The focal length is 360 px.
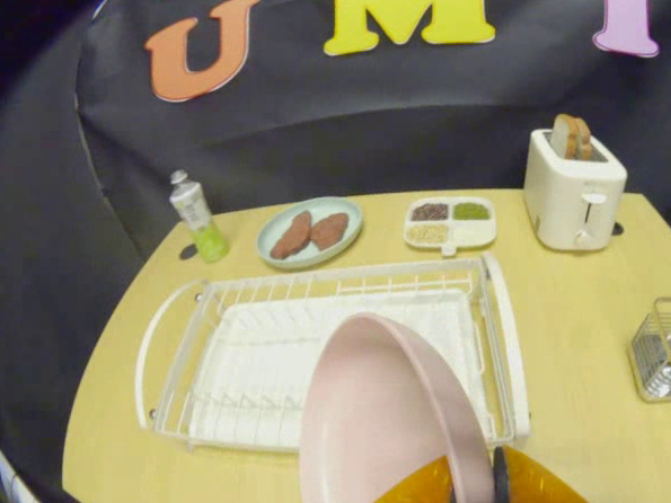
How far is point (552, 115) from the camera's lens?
0.65m

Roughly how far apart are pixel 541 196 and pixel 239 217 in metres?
0.70

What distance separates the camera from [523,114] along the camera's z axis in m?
0.66

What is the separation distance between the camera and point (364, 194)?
2.868ft

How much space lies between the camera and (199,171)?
0.90 metres

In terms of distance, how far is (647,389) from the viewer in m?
0.26

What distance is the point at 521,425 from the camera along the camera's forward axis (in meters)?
0.23

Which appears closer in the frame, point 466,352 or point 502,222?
point 466,352

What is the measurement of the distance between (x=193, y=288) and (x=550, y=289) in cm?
63.7

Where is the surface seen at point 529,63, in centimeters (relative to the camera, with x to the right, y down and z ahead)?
(33.7, -47.7, 59.0)

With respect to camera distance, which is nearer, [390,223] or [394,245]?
[394,245]

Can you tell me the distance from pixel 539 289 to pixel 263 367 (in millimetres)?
410

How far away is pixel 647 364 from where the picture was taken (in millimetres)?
269

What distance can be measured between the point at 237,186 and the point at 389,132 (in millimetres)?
409

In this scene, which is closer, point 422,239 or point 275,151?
point 422,239

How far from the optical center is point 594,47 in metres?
0.51

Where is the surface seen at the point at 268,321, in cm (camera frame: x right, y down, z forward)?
(-10.3, 11.1, 52.5)

